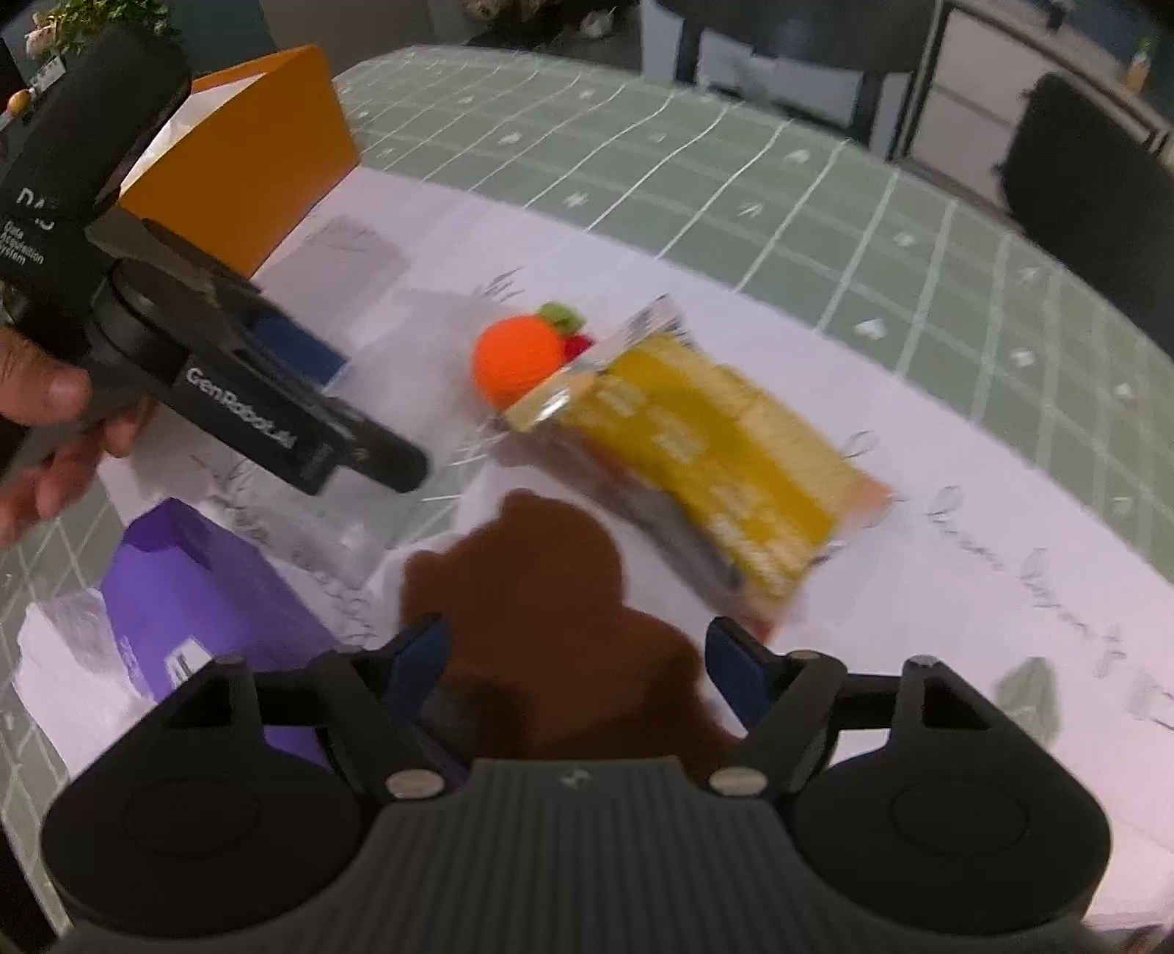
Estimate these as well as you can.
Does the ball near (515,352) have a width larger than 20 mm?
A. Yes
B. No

A

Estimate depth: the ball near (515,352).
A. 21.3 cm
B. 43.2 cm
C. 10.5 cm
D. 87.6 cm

A

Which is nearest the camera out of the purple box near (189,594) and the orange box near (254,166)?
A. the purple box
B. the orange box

A

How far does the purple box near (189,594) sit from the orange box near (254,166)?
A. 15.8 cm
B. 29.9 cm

B

